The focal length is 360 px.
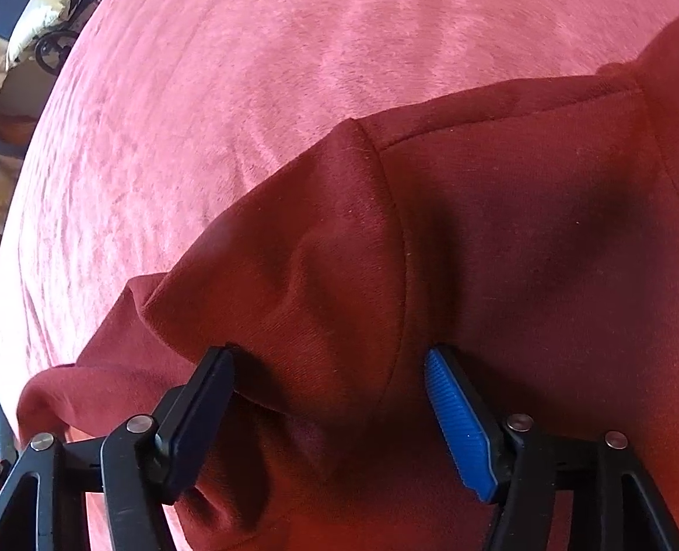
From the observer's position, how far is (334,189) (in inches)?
4.85

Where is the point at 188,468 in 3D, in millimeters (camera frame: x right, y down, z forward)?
(-36, 48, 74)

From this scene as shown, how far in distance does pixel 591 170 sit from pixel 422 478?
11.9cm

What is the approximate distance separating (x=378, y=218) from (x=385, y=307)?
2.9 cm

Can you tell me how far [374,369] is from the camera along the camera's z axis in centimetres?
11.7

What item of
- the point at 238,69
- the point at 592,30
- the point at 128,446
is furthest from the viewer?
the point at 238,69

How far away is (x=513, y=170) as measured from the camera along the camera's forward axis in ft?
0.34

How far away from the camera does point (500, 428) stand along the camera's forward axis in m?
0.08

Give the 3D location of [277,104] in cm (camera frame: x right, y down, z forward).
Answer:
(-2.8, -7.9, 15.2)

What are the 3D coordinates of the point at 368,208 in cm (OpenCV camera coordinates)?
(1.0, -2.2, 11.6)

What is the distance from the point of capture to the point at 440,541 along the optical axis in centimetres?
10.3

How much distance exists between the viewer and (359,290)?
0.386 ft

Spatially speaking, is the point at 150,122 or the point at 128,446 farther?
the point at 150,122

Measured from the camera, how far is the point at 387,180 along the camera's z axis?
12.0 cm

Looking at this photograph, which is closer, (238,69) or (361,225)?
(361,225)

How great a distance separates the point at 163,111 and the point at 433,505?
0.25 m

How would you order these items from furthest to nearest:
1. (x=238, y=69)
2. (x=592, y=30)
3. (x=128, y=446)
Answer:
(x=238, y=69)
(x=592, y=30)
(x=128, y=446)

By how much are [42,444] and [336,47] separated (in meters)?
0.18

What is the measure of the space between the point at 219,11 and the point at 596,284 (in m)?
0.26

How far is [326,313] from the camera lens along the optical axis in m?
0.12

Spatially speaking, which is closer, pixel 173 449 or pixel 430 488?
pixel 173 449

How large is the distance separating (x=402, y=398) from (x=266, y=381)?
4.7 centimetres

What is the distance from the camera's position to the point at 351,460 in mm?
122
